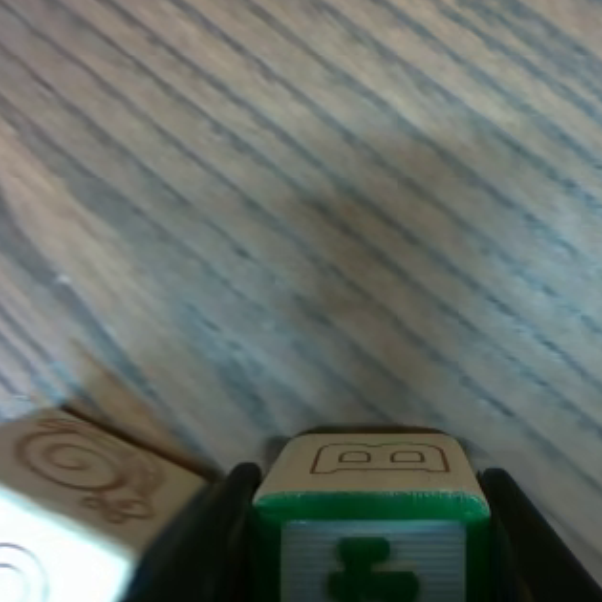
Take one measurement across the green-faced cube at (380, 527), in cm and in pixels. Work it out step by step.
Physical span ≈ 2.9 cm
Opposite edges: (257, 527), (488, 527)
Apparent span = 488 − 257 = 231 px
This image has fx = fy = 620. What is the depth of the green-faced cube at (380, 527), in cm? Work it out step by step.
Depth = focal length × physical span / apparent span = 620 × 2.9 / 231 = 7.8 cm
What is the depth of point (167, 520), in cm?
8.8
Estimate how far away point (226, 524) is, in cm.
7.3
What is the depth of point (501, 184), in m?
0.110
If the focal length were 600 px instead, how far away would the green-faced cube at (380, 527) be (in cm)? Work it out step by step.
Depth = focal length × physical span / apparent span = 600 × 2.9 / 231 = 7.5 cm
